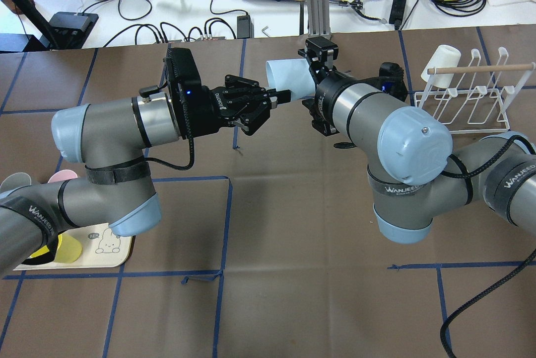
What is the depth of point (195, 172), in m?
0.91
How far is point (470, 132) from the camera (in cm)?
90.4
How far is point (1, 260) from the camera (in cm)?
40.2
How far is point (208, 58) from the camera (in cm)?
107.4
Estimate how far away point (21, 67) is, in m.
1.10
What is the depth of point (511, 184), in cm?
39.1
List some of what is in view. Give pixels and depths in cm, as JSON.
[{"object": "white ikea cup", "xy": [445, 56], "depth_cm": 81.9}, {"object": "white wire cup rack", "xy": [479, 99], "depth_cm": 94.7}, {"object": "black power adapter", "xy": [244, 26], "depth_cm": 120.7}]
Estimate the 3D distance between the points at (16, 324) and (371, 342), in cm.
78.6
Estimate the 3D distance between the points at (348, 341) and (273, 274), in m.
0.21
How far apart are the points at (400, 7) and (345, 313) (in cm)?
102.4
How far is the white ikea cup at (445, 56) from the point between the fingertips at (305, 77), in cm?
39.9
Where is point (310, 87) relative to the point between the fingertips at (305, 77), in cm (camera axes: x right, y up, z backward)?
0.9, -2.2, 1.6
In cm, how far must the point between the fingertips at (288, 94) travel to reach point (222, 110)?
11.6
